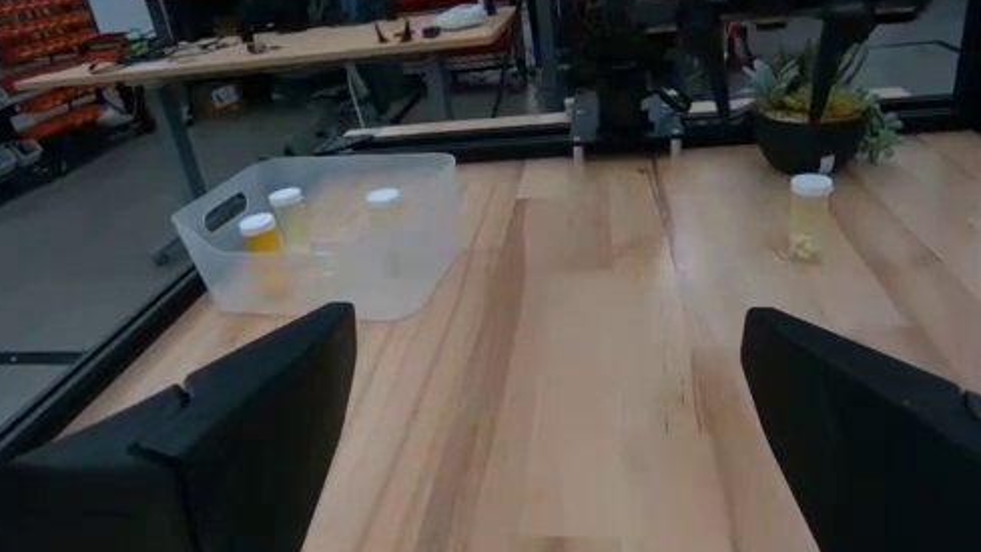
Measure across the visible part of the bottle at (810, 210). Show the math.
Real size ~ 6.6 cm
Opposite edges: (809, 262), (812, 175)
Size in the image = sqrt((812 - 809)**2 + (262 - 175)**2) = 87 px
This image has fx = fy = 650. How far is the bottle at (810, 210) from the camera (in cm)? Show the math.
Depth = focal length * real size / size in the image = 650 * 6.6 / 87 = 49.3 cm
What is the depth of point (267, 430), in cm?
7.3
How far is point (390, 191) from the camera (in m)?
0.524
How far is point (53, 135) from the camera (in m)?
4.017
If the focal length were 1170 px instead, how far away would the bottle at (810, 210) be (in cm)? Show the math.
Depth = focal length * real size / size in the image = 1170 * 6.6 / 87 = 88.8 cm
